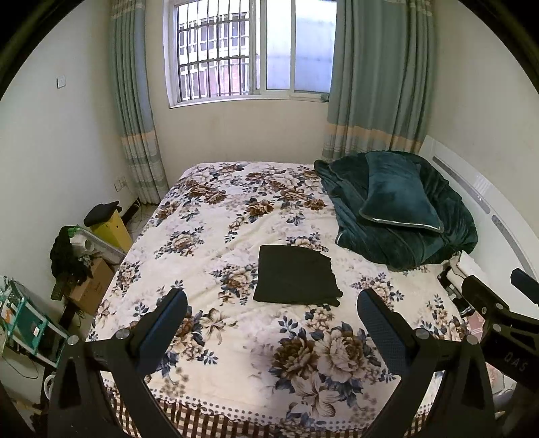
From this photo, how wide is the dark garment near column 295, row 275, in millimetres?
289 millimetres

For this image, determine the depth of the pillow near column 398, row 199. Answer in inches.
35.1 inches

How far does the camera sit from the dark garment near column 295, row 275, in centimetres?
74.5 centimetres

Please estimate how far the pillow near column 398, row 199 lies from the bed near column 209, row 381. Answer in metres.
1.094 metres

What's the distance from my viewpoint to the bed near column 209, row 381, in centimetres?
47.1 centimetres

